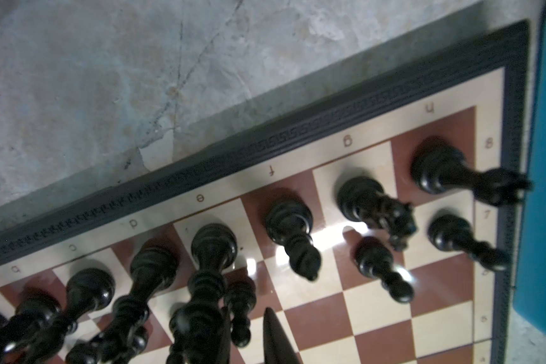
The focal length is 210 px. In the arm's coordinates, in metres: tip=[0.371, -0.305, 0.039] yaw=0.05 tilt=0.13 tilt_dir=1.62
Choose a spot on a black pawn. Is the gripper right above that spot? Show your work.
Black pawn: at (239, 296)
Spot straight below the gripper: (244, 318)
Offset right in the picture ≈ -0.002 m
Offset up in the picture ≈ 0.005 m
Picture right, in the arm's axes = (cos(yaw), sin(yaw)) = (cos(0.05), sin(0.05)) = (0.999, 0.050)
Picture up, in the arm's axes = (-sin(yaw), cos(yaw)) = (-0.050, 0.999)
Move = offset right · picture right + offset up · picture up = -0.002 · (0.999, 0.050) + 0.005 · (-0.050, 0.999) = (-0.002, 0.005) m
Goal = tip + move = (0.371, -0.305) + (-0.002, 0.005) = (0.369, -0.300) m
Distance to move = √((-0.002)² + 0.005²) = 0.005 m
Lined up (within 0.02 m)? 0.005 < 0.02, so yes
